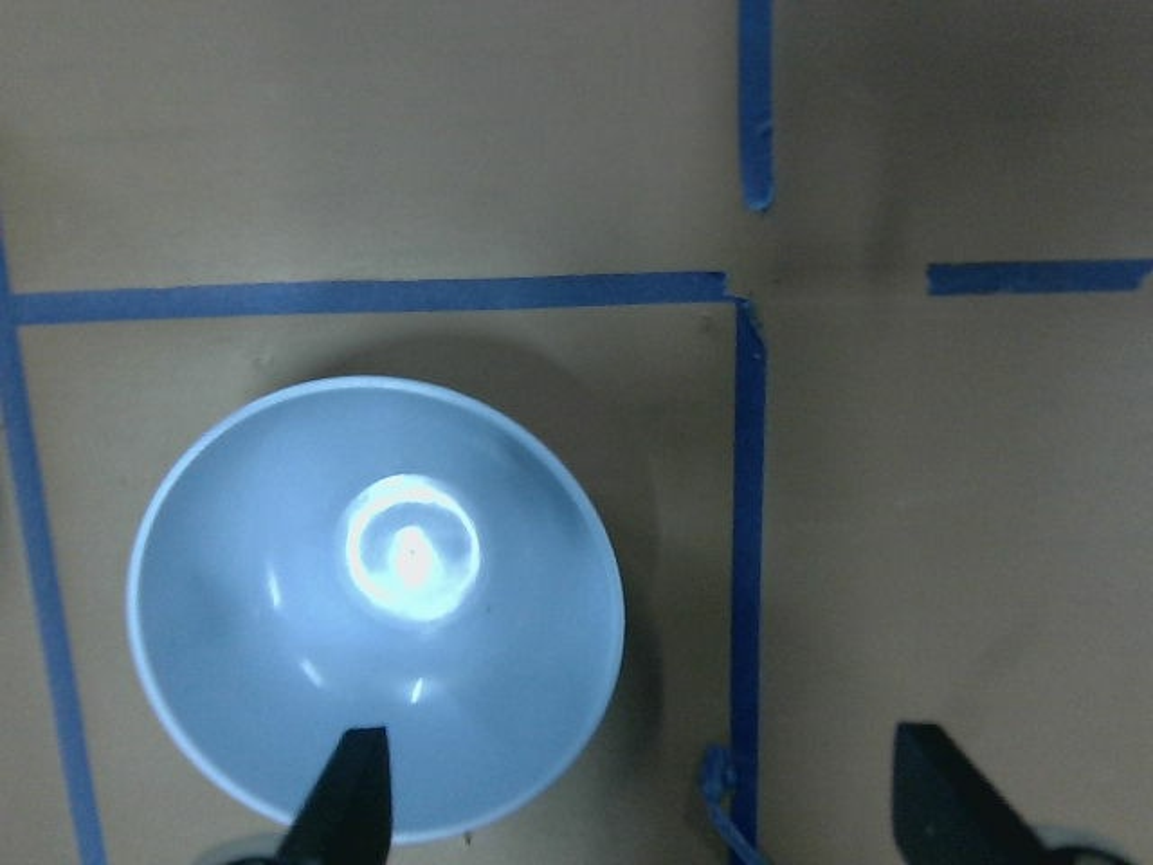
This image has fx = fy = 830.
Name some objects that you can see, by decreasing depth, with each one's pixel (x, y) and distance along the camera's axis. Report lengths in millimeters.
- blue tape strip: [47, 602]; 284 mm
- light blue bowl: [332, 555]; 276 mm
- blue tape strip: [752, 354]; 265 mm
- blue tape strip: [1103, 274]; 261 mm
- blue tape strip: [676, 287]; 261 mm
- blue tape strip: [766, 181]; 254 mm

